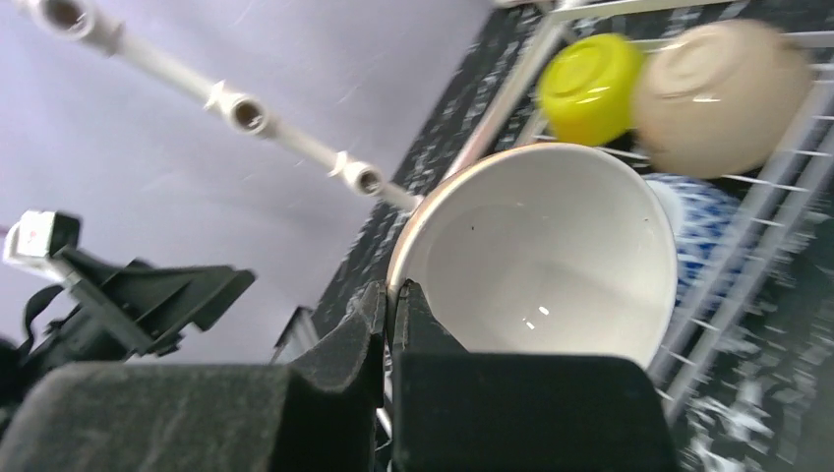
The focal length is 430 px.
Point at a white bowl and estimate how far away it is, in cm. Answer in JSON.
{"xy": [534, 250], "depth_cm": 17.9}
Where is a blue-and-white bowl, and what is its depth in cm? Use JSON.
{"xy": [699, 206], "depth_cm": 26.6}
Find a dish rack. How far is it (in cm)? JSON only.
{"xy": [690, 343], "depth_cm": 31.4}
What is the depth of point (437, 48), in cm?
74.7
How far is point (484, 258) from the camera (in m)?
0.178
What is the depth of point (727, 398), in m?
0.288
